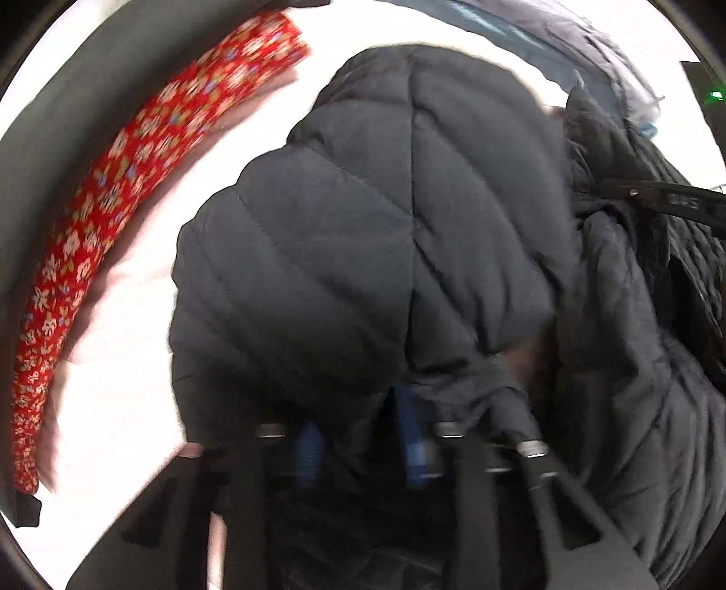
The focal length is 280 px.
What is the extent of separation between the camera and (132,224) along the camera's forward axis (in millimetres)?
124

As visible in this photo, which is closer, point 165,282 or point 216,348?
point 216,348

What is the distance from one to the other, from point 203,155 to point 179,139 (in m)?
0.030

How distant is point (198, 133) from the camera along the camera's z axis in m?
0.123

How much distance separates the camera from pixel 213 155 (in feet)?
0.467

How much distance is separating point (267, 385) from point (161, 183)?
0.153 m

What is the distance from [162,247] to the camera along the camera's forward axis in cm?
12.6

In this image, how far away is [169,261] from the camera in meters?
0.127

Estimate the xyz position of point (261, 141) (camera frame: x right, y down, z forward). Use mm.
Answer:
(-66, -106, 149)

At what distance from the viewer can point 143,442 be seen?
10.9 cm

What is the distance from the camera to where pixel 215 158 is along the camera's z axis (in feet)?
0.468

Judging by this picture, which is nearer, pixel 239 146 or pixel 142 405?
pixel 142 405

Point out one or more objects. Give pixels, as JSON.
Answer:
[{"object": "black quilted jacket", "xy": [363, 254]}, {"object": "red floral cloth", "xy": [114, 195]}]

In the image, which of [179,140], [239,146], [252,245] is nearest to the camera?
[252,245]

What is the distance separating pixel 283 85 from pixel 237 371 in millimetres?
197

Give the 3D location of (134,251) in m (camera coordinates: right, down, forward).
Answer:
(-0.137, -0.033, 0.123)

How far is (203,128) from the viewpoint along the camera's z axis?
12.2 cm

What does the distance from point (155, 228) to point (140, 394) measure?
0.098m
